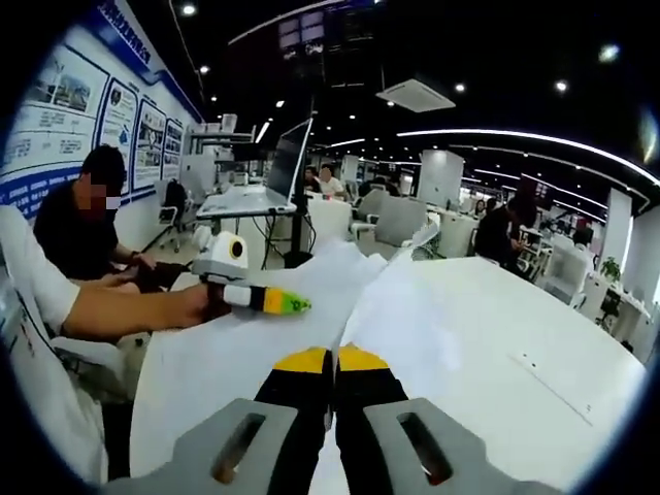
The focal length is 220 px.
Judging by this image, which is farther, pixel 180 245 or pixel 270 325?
pixel 180 245

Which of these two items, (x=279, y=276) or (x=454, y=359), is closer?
(x=454, y=359)

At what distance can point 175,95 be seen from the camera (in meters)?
2.117

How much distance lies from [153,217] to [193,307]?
9.990 ft

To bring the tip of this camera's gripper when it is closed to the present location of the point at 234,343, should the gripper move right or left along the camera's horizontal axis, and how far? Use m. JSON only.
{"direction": "left", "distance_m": 0.148}

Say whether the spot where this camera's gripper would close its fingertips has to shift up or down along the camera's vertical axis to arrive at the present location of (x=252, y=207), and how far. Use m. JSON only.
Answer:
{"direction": "up", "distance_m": 0.166}

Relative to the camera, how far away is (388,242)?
6.815ft

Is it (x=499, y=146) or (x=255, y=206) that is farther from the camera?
(x=499, y=146)

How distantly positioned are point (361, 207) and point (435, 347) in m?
2.814

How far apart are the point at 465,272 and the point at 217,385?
0.773 m

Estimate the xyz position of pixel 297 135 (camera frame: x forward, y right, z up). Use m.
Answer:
(0.566, -0.095, 0.335)

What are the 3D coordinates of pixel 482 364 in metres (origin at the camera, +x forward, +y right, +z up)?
(0.256, 0.250, -0.188)

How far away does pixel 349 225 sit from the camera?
2.108m

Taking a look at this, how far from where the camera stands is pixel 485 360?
265mm

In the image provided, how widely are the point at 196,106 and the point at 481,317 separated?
5.411m

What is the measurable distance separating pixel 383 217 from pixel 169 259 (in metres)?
2.435

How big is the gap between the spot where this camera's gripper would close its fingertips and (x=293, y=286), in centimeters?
33.8

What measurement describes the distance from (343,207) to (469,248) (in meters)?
2.624

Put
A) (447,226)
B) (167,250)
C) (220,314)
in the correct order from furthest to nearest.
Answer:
(447,226), (167,250), (220,314)

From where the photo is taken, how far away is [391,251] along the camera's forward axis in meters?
2.074

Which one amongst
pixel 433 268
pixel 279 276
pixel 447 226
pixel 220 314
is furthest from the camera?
pixel 447 226

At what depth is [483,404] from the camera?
180mm

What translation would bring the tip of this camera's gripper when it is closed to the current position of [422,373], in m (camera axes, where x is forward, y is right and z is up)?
(0.124, 0.119, -0.119)

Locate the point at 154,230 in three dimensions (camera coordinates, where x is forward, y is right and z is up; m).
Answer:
(2.302, -2.472, 0.280)

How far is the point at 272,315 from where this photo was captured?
347mm

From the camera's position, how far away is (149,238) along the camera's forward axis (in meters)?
2.134

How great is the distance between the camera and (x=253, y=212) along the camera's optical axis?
0.518 metres
